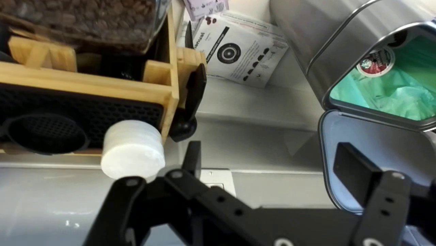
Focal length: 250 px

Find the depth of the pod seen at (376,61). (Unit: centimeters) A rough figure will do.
38 cm
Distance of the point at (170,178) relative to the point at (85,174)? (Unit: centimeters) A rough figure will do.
25 cm
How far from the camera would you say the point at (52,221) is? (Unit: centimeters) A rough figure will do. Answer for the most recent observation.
28 cm
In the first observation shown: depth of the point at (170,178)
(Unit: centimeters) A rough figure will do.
11 cm
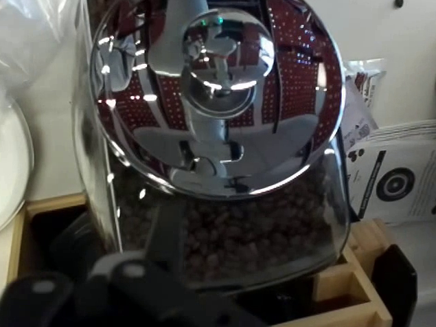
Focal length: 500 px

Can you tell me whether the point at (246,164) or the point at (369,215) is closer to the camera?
the point at (246,164)
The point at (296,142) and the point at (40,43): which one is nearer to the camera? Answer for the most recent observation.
the point at (296,142)
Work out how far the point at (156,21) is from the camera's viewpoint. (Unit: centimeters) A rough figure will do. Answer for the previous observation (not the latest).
21 cm
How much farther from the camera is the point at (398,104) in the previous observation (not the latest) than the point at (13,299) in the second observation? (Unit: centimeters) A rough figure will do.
26 cm
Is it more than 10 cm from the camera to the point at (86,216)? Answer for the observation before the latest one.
yes
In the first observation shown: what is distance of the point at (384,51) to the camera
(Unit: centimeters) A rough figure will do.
37 cm
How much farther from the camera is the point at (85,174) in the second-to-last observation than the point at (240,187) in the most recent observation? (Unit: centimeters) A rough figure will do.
8 cm
